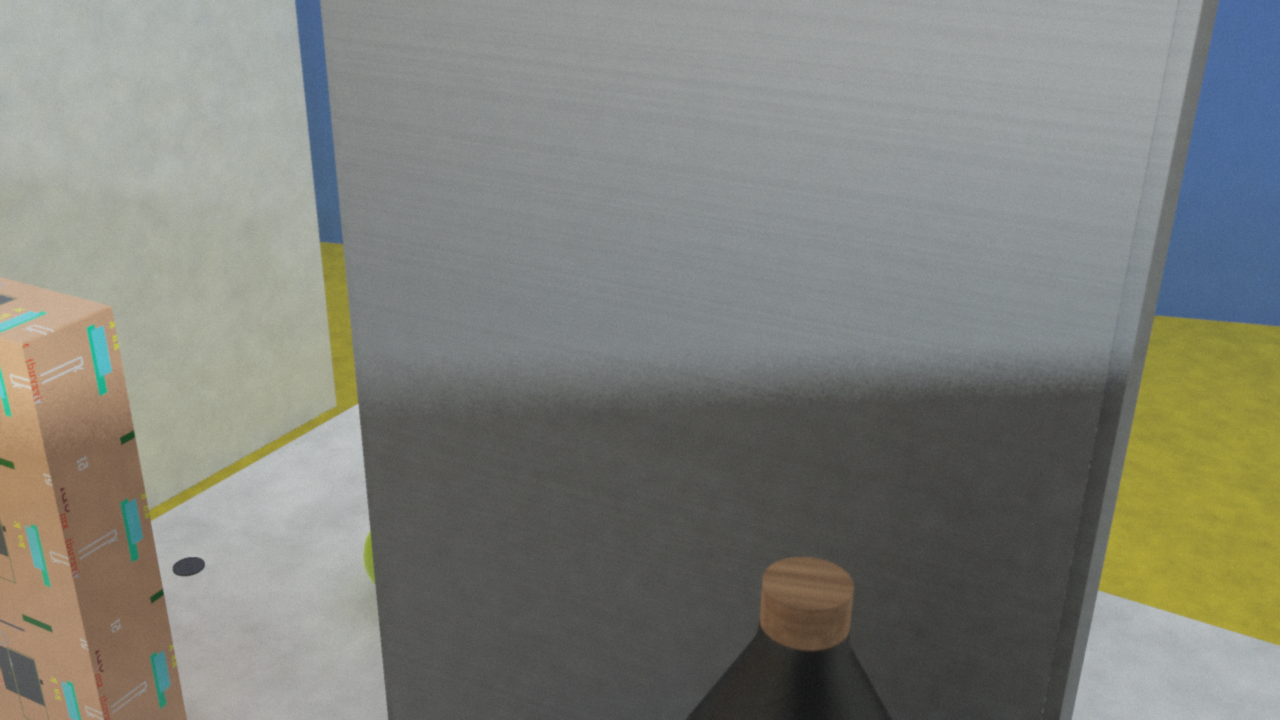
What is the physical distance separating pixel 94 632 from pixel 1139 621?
2.277 ft

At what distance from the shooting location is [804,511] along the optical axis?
1.704ft

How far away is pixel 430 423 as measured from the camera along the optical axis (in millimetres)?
593

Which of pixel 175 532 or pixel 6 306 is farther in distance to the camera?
pixel 175 532

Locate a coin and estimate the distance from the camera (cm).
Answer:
(188, 566), 94.8 cm

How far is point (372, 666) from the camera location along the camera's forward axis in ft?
2.785

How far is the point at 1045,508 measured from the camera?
0.472m

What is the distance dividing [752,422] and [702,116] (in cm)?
12.7

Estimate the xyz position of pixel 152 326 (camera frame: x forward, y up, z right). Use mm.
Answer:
(2579, 69, -1004)

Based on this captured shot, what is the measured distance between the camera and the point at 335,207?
414.4 centimetres

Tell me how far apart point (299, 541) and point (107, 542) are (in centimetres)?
33.8

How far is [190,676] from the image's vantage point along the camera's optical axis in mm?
837

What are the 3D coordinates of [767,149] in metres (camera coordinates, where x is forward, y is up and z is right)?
(0.465, 0.078, 0.047)

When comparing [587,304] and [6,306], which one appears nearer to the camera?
[587,304]

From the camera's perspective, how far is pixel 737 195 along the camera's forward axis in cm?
47.7

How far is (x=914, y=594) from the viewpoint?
0.512 m

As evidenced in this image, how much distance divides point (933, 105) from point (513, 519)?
0.281 metres

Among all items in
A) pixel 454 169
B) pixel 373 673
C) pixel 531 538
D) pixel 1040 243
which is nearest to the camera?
pixel 1040 243
